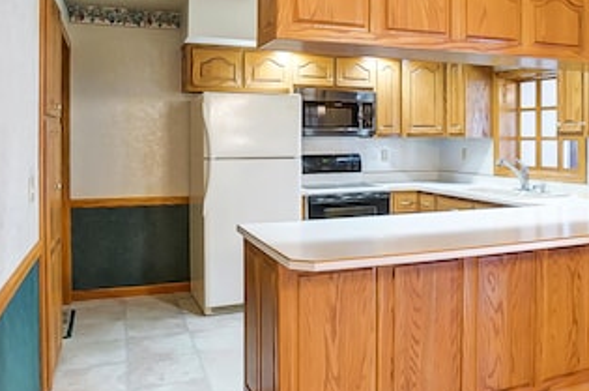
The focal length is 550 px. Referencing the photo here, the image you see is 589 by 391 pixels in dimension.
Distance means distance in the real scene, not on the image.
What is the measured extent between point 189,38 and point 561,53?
273 centimetres

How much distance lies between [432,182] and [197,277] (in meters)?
2.43

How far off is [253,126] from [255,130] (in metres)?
0.03

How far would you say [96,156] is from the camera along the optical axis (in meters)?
4.83

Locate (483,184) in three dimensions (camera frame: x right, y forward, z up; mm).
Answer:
(1700, 4793, 107)

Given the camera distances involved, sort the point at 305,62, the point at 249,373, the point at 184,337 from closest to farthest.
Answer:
the point at 249,373, the point at 184,337, the point at 305,62

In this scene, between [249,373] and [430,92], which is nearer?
[249,373]

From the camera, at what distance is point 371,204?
467 cm

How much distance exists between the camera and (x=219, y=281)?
4.29 m

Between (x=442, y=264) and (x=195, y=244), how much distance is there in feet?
8.93

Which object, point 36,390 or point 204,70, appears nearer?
point 36,390

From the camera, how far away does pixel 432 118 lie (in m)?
4.85

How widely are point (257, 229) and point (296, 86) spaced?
223 centimetres

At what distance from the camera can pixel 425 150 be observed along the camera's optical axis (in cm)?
552

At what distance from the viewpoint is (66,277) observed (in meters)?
4.79

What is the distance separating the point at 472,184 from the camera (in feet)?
16.2

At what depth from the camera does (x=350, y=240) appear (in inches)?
95.4

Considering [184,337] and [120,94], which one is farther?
[120,94]

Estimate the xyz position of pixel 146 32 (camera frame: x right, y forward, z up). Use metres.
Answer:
(-1.25, 4.84, 1.42)

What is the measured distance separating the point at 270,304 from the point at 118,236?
2943mm

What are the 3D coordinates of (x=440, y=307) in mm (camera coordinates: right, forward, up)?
(654, 2433, -491)

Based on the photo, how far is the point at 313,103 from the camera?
15.3ft

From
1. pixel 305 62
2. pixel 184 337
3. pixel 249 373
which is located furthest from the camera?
pixel 305 62
